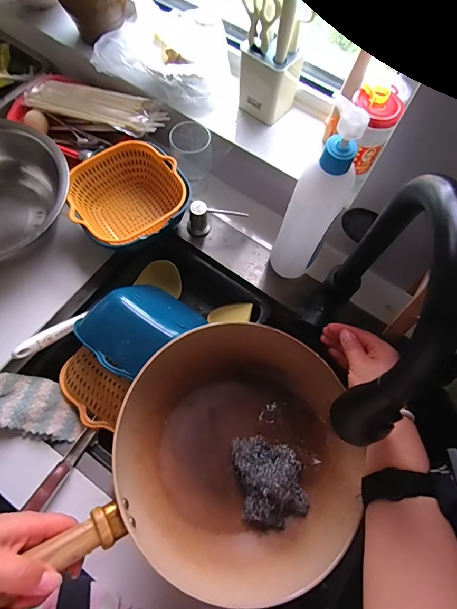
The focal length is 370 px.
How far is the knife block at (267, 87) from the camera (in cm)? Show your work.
Edge pixels: (273, 39), (273, 124)
True size ≈ 13.9 cm
Size in pixels = 124 - 39 = 85 px
Depth = focal length * true size / size in pixels = 370 * 13.9 / 85 = 60.5 cm
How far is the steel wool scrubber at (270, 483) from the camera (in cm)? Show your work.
Edge pixels: (259, 435), (276, 531)
True size ≈ 11.6 cm
Size in pixels = sqrt((276 - 259)^2 + (531 - 435)^2) = 97 px
Depth = focal length * true size / size in pixels = 370 * 11.6 / 97 = 44.2 cm
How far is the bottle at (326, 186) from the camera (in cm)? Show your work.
Edge pixels: (360, 107), (284, 278)
True size ≈ 25.2 cm
Size in pixels = sqrt((360 - 284)^2 + (278 - 107)^2) = 187 px
Depth = focal length * true size / size in pixels = 370 * 25.2 / 187 = 49.9 cm
